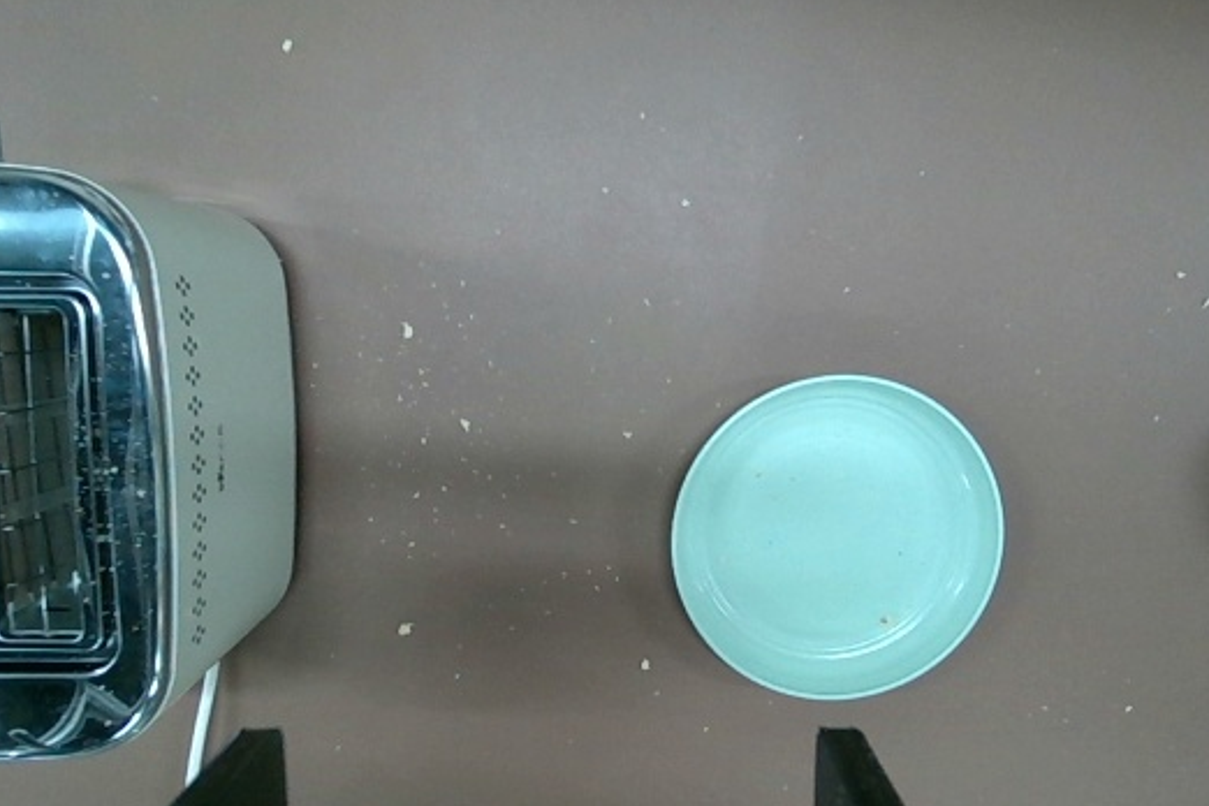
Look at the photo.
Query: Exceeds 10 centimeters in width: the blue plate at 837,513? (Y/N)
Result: Y.
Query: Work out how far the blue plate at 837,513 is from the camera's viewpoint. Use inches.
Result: 21.7
